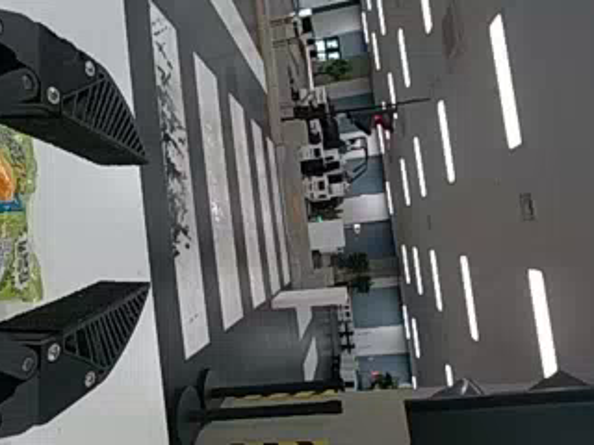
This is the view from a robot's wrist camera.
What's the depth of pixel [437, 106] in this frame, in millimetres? about 6700 millimetres
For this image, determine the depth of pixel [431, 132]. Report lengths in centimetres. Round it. about 734 centimetres
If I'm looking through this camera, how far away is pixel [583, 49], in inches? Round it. about 107 inches
